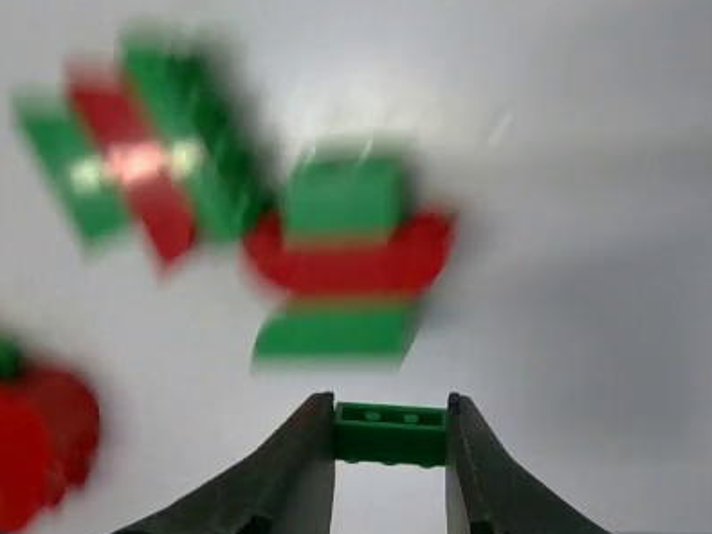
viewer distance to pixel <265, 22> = 0.227m
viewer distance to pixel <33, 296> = 0.265m
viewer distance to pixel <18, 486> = 0.248m
